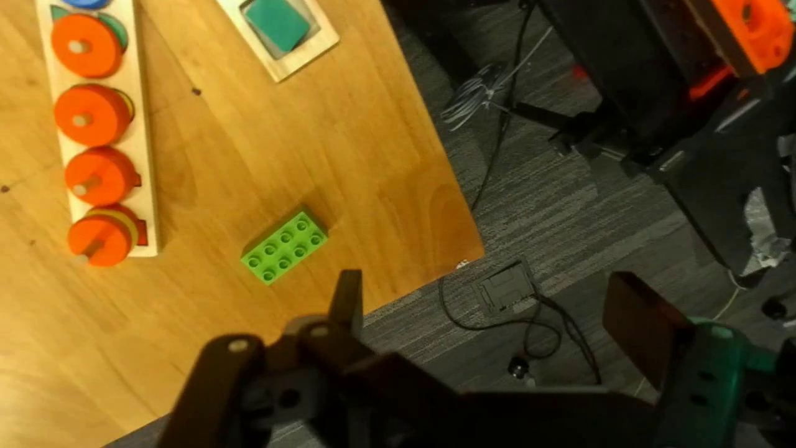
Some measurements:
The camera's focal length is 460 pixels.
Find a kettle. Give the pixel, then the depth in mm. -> kettle not visible
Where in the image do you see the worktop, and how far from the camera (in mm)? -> <385, 156>, 362 millimetres
